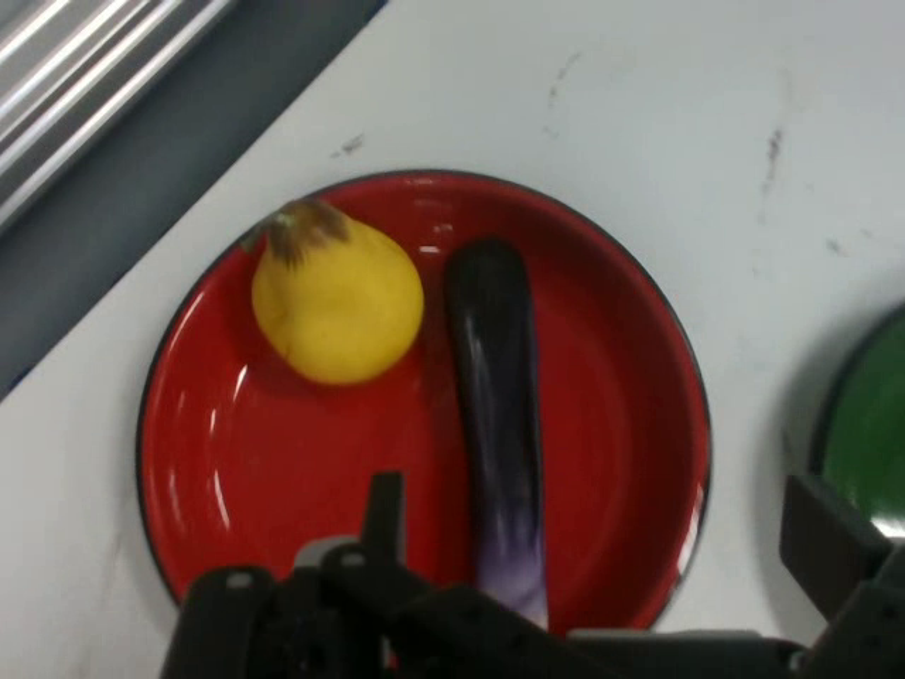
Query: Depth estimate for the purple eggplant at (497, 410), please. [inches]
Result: 14.5 in
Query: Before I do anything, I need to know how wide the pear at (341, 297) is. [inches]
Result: 3.0 in
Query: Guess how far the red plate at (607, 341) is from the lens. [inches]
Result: 15.5 in
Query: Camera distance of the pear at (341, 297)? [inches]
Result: 14.2 in
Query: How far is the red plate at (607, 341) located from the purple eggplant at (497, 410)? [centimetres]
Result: 6.5 cm
